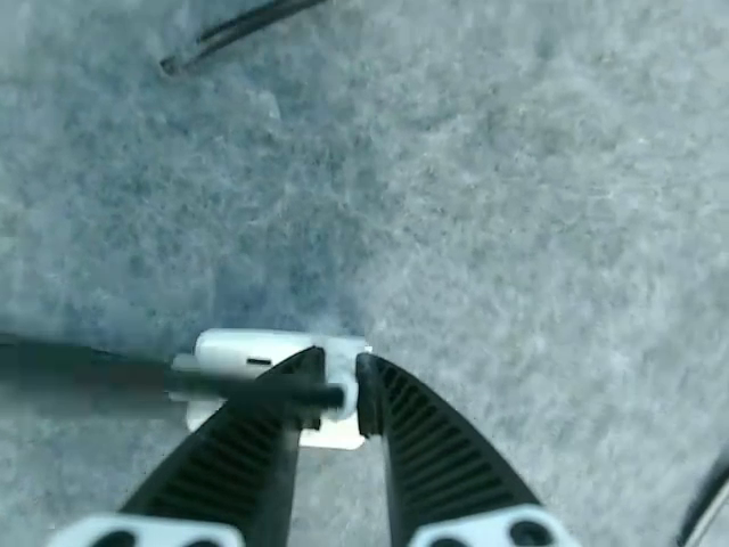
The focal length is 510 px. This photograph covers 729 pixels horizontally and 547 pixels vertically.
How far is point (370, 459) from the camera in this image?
0.470ft

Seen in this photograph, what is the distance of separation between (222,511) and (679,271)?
0.118m

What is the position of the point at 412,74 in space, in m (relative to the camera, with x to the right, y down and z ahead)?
(0.008, -0.047, 0.122)

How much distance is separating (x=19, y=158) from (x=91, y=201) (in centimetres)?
2.0

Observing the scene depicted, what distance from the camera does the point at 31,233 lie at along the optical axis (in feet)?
0.428

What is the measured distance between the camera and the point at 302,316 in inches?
5.29

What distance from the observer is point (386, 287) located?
0.434ft

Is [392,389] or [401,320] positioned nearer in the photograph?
[392,389]

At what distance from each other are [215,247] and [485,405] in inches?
3.25

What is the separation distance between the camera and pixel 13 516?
0.141 meters

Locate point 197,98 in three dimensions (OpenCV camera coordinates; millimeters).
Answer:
(-43, -42, 124)

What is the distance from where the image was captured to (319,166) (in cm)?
12.6

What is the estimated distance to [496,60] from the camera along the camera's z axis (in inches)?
4.76

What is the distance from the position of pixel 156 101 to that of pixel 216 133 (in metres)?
0.016

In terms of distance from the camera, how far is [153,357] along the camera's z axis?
5.40 inches
